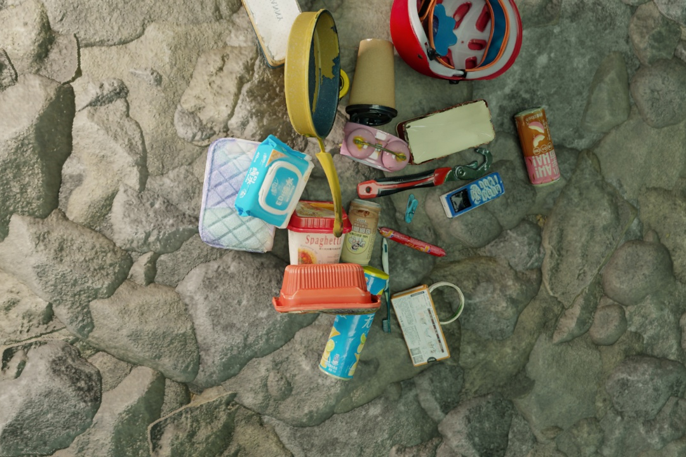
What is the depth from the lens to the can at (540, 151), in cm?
112.7
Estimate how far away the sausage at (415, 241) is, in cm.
112.4
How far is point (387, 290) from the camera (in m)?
1.12
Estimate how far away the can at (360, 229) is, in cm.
107.7
